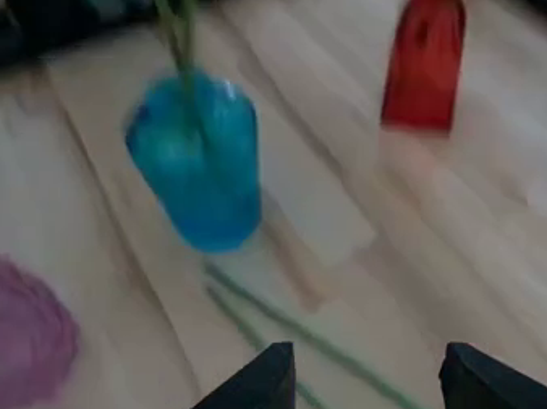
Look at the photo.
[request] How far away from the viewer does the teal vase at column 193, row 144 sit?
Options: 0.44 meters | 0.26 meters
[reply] 0.26 meters
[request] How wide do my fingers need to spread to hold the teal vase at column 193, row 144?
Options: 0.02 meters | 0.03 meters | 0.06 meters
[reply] 0.06 meters
